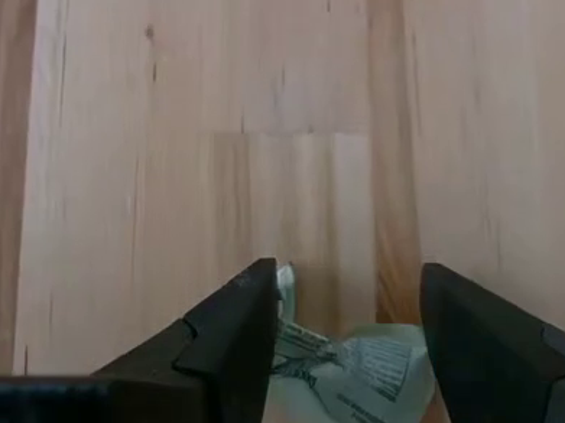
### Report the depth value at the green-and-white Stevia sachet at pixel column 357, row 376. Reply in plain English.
Depth: 11.2 cm.

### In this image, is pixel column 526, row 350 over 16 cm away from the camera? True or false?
False

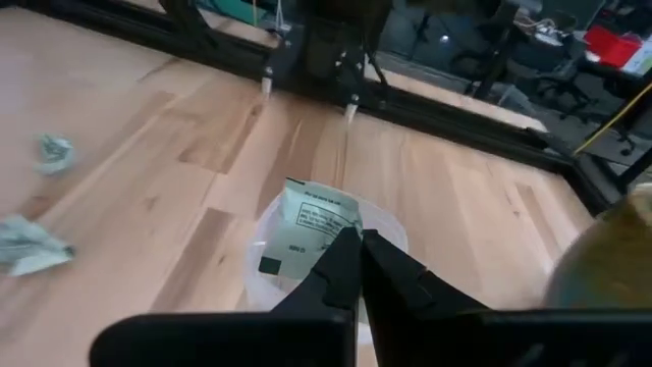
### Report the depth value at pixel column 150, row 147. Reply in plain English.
Depth: 27.3 cm.

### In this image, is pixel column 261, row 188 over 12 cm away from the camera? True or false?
True

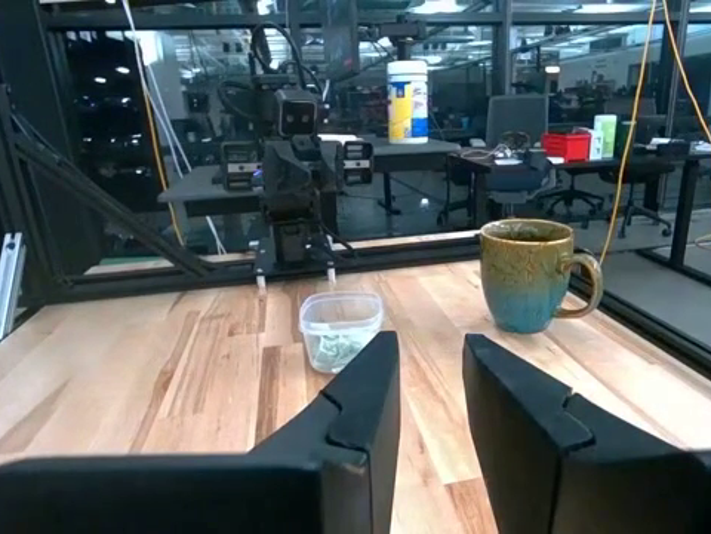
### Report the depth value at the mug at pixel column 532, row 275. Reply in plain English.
Depth: 48.5 cm.

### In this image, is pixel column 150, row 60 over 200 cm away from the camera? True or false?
True

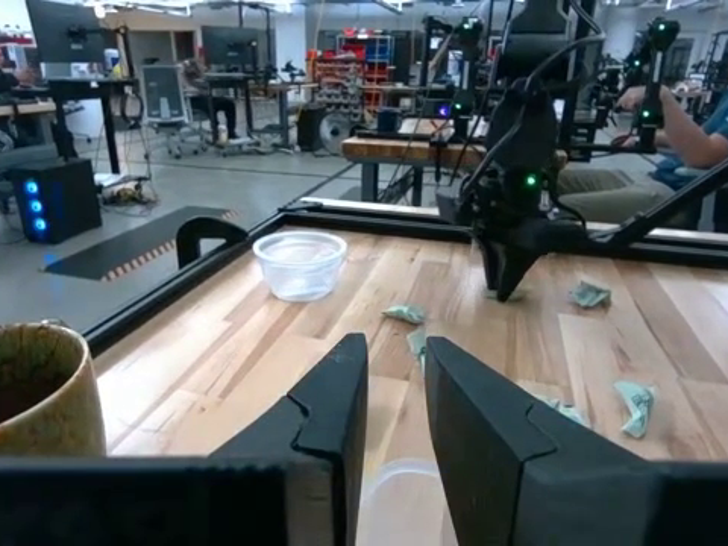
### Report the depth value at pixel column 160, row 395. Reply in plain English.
Depth: 38.4 cm.

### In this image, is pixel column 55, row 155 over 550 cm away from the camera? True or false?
False

